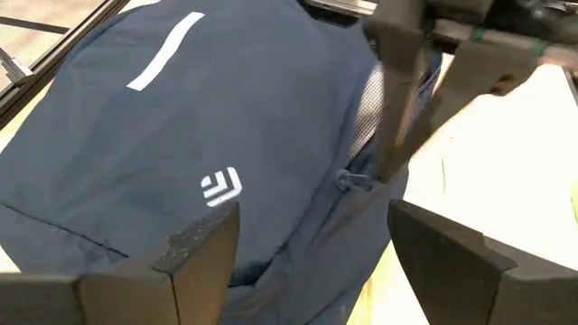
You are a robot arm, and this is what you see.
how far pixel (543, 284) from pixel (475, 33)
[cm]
12
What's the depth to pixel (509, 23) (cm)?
13
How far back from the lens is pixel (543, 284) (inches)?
2
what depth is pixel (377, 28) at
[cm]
14
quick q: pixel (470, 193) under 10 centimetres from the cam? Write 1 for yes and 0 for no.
0
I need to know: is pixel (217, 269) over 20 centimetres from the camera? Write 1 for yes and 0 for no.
0
